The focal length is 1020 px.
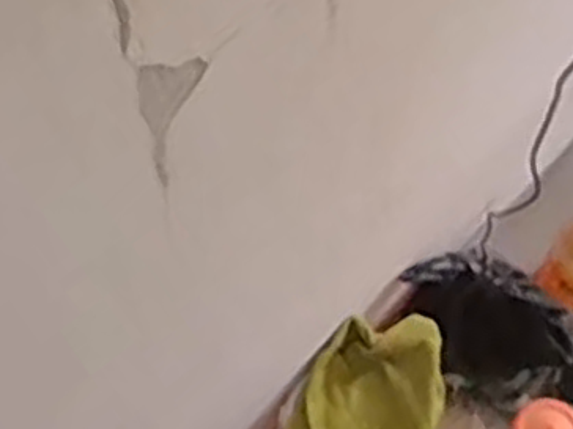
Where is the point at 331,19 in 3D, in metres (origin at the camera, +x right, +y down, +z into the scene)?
(0.027, -0.119, 0.614)

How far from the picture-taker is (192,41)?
1.675 feet

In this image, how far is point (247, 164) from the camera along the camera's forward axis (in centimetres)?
66.3

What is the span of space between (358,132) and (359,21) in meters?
0.13

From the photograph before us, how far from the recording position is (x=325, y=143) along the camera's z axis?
726mm

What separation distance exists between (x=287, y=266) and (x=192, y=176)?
0.23 meters

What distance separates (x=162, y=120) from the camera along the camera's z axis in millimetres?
543

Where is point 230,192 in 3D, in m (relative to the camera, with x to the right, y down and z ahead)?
(-0.037, -0.015, 0.669)

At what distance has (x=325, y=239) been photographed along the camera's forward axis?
843 millimetres

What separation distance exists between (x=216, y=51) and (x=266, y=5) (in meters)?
0.04

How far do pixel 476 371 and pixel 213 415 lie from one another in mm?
446

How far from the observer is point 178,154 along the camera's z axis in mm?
581

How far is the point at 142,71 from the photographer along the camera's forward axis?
500 mm

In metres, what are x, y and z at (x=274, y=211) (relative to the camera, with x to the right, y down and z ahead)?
(-0.009, -0.003, 0.737)

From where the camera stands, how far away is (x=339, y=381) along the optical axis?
3.675 ft

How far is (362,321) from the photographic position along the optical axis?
3.665 feet

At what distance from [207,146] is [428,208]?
0.41 meters

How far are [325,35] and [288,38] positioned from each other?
0.132ft
